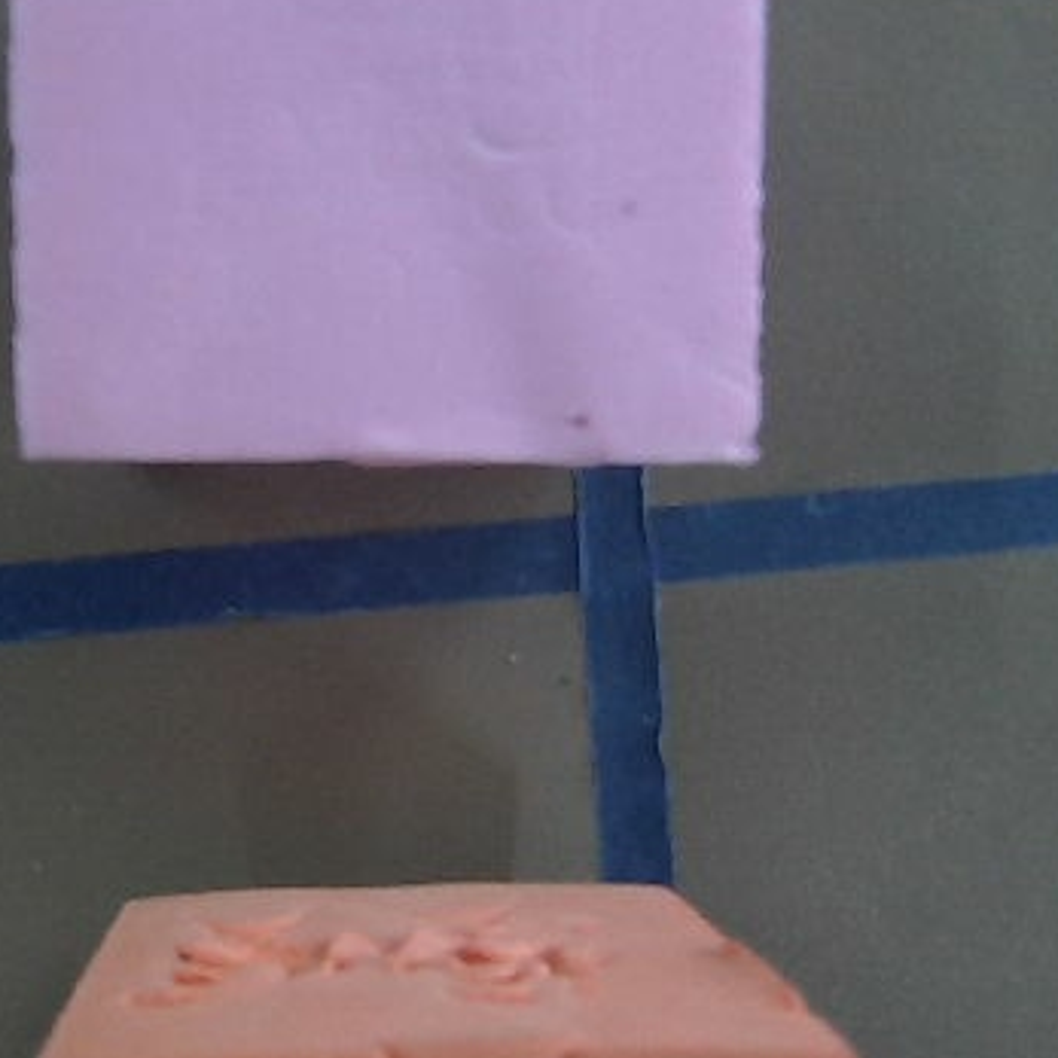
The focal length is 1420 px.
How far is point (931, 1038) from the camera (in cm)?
18.8
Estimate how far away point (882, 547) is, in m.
0.183
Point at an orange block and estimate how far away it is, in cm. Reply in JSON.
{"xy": [425, 1056], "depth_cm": 10.8}
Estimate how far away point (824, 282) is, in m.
0.180
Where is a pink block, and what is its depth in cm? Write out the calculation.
Location: (385, 65)
Opposite edges: (13, 112), (760, 112)
Span in the image = 760 - 13 = 747 px
True span: about 6.1 cm
Depth = focal length * true span / span in the image = 1420 * 6.1 / 747 = 11.6 cm
